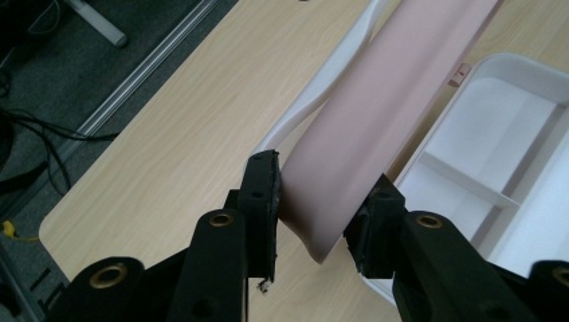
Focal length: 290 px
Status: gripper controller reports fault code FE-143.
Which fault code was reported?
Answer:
The reported fault code is FE-143.
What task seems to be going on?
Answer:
A gripper seems to be opening or closing a white box by moving its pinkish lid.
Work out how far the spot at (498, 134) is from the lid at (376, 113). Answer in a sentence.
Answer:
The lid at (376, 113) lies at a distance from the spot at (498, 134) of about 8.5 in.
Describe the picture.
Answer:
A black gripper holds a pinkish lid-like panel beside a white compartmented box on a light wooden table, with dark carpet and cables at the left.
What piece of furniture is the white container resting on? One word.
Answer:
Table
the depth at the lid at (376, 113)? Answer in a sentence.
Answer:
The range from the camera to the lid at (376, 113) is 3.4 in.
